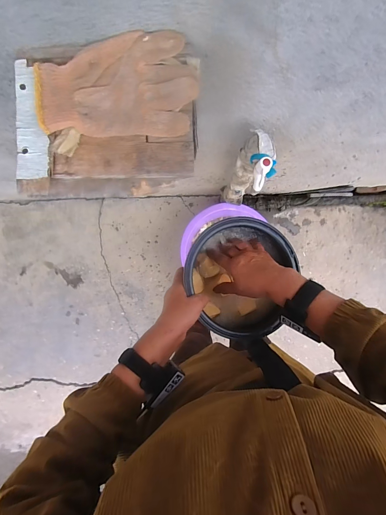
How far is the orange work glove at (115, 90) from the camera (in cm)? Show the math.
Edges: (35, 84), (198, 84)
Real size ≈ 20.8 cm
Size in the image = 198 − 35 = 163 px
Focal length ≈ 280 px
Depth = focal length × real size ÷ size in the image = 280 × 20.8 ÷ 163 = 35.7 cm
